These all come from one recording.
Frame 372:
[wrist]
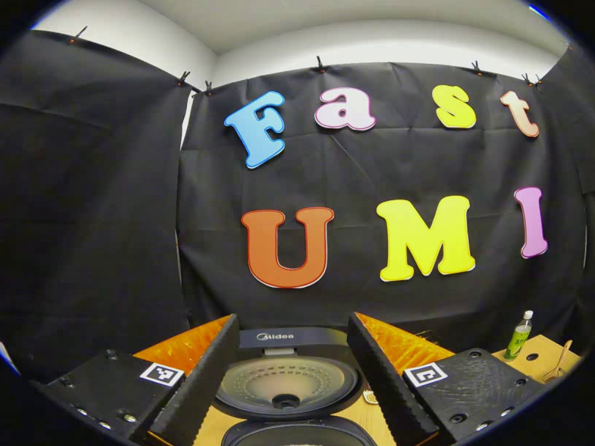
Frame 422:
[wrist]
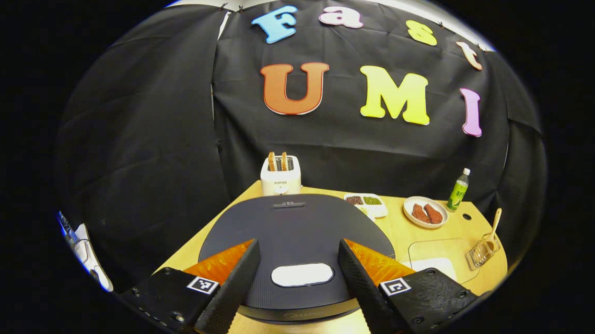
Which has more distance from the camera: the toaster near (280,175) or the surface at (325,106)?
The surface at (325,106).
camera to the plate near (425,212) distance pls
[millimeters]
Approximately 461 mm.
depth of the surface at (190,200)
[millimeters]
Approximately 715 mm.
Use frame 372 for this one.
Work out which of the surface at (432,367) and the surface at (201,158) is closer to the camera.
The surface at (432,367).
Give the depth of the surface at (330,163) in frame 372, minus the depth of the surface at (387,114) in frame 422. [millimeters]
135 mm.
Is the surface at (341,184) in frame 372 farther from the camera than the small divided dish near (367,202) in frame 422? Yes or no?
Yes.
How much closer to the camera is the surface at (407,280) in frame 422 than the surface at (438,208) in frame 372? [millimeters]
615 mm.
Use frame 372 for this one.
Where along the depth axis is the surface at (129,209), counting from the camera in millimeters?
Approximately 628 mm.
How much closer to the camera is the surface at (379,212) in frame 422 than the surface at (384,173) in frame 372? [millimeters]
234 mm.
